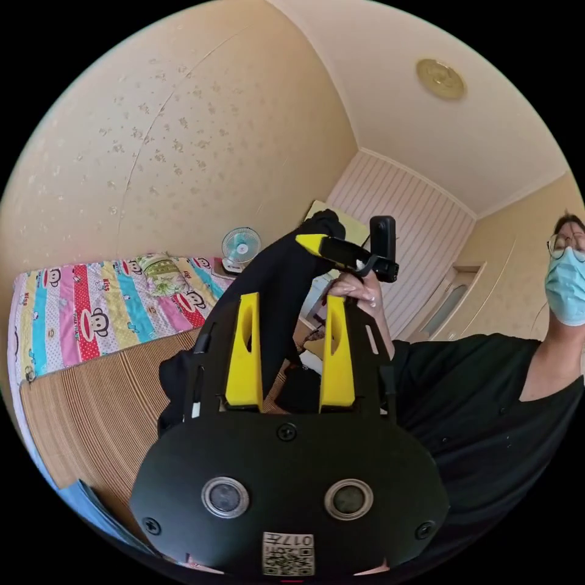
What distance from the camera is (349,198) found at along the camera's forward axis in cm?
281.5

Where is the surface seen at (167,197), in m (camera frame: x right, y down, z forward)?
(-1.078, -0.852, 1.058)

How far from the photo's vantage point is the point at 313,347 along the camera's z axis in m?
1.154

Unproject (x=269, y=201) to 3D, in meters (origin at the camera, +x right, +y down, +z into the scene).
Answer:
(-0.347, -1.270, 2.036)

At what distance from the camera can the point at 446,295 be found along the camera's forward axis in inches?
86.26

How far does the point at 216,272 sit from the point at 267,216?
1.096m

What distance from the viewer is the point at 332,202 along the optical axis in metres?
2.963

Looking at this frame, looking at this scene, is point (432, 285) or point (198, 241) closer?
point (198, 241)

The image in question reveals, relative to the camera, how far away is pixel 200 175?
116.6 cm

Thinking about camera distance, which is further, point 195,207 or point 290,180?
point 290,180

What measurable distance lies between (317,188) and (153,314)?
2931 millimetres

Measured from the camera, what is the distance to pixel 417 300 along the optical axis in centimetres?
242.9

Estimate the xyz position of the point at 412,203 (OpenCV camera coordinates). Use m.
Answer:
(2.041, -1.642, 2.312)

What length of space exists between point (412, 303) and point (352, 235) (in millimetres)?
1509

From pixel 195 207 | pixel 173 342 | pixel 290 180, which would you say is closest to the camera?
pixel 173 342

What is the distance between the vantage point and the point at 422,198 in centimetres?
221.4

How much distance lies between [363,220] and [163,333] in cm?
317.5

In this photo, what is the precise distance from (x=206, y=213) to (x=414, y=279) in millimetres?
3055

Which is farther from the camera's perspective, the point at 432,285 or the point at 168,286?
the point at 432,285

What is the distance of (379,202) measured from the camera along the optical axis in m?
2.571

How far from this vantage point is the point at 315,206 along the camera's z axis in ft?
9.008

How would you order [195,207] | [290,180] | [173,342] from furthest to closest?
[290,180], [195,207], [173,342]

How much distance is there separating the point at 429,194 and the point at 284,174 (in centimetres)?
253.3
